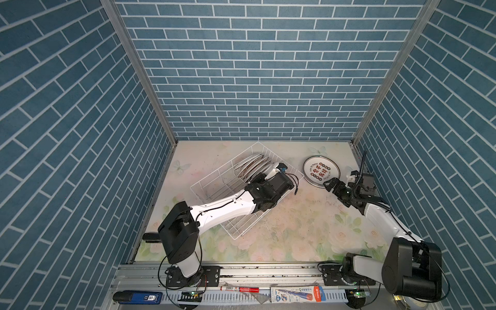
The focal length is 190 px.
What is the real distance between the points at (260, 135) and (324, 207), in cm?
59.1
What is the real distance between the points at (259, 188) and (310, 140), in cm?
79.9
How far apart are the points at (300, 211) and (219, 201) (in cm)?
54.2
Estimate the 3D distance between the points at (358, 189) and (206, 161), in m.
0.804
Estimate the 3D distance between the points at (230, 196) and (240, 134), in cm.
74.3
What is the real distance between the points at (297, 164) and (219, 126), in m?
0.534
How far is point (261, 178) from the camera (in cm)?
72.3
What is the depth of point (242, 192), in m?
0.559
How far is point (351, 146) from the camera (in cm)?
123.9
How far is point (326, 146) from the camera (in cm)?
122.2
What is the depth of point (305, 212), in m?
0.928
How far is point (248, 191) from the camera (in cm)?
57.4
